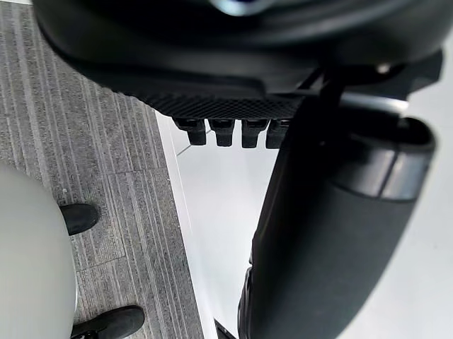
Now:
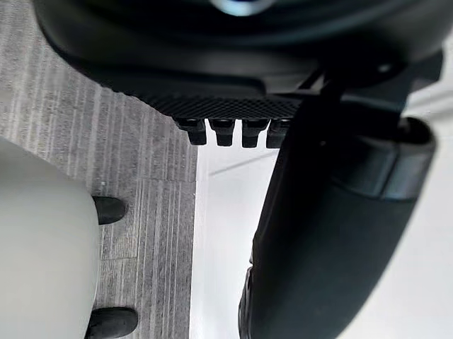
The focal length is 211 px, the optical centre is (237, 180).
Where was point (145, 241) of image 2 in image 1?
[129, 237]
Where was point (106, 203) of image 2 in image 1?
[75, 211]
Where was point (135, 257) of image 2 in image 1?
[124, 256]
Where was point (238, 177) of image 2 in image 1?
[204, 149]
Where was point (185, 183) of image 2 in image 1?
[156, 170]
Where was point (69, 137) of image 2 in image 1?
[11, 149]
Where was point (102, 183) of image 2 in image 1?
[64, 190]
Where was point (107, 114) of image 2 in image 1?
[46, 113]
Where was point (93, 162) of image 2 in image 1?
[45, 170]
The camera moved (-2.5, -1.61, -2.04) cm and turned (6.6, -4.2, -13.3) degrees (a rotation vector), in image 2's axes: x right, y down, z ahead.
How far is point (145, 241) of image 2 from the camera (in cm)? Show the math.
Match in image 1: (129, 237)
Lens distortion: small
Without the rotation = (129, 237) rotated by (-6.6, 4.2, 13.3) degrees = (132, 236)
Parallax in x = 132 - 145 = -13 px
Pixels from centre = 132 - 237 = -105 px
Depth = (focal length * move right - pixels from centre * move ahead) / parallax = (211 * (-2.5) - (-105) * (-2.04)) / (-13) = (-527.5 - 214.2) / (-13) = -741.7 / (-13) = 57.1 cm
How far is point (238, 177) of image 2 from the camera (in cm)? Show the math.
Match in image 1: (204, 149)
Lens distortion: small
Without the rotation = (204, 149) rotated by (-6.6, 4.2, 13.3) degrees = (225, 169)
Parallax in x = 225 - 238 = -13 px
Pixels from centre = 225 - 237 = -12 px
Depth = (focal length * move right - pixels from centre * move ahead) / parallax = (211 * (-2.5) - (-12) * (-2.04)) / (-13) = (-527.5 - 24.48) / (-13) = -551.98 / (-13) = 42.5 cm
